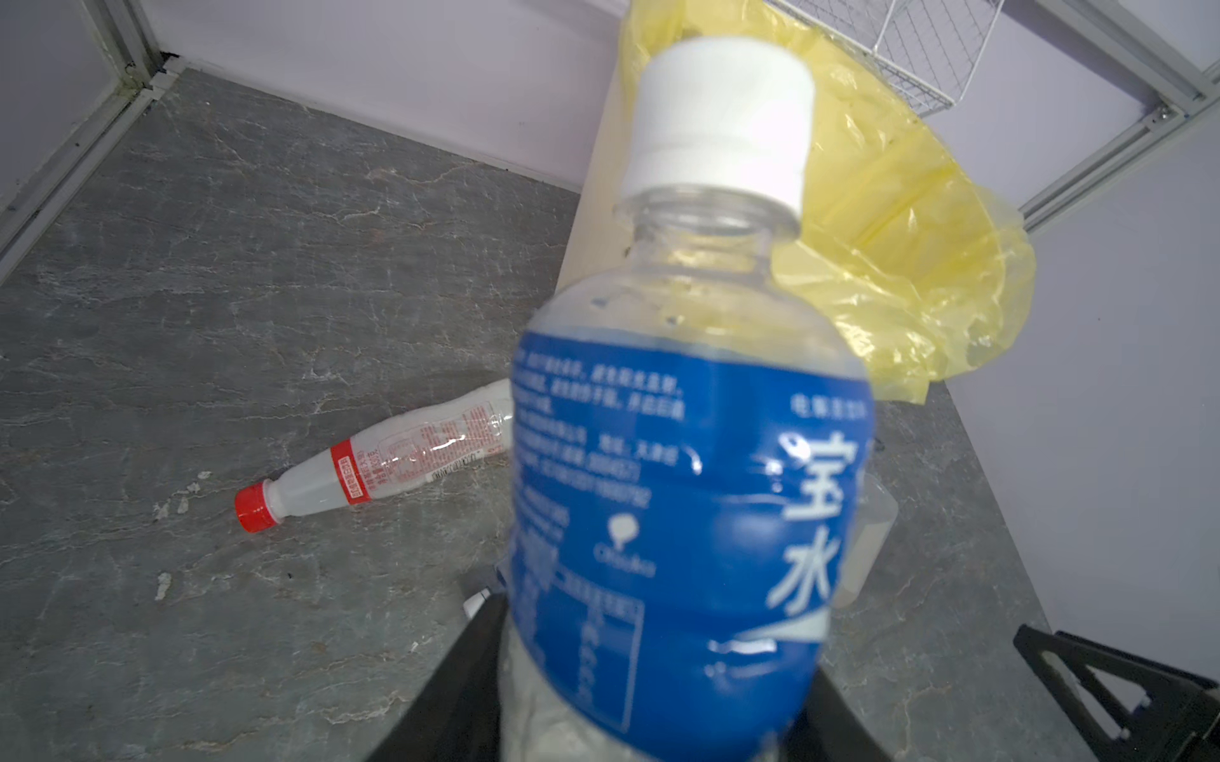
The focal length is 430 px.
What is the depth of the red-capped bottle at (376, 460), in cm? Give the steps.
Physical span ≈ 5.0 cm
Endpoints: (366, 429), (389, 496)
Span in pixels = √((389 - 366)² + (496 - 429)²) = 71 px
Distance = focal length × physical span / span in pixels = 430 × 5.0 / 71 = 30.3 cm
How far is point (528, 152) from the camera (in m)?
0.586
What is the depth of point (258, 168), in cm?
43.8
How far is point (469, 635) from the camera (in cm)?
8.0
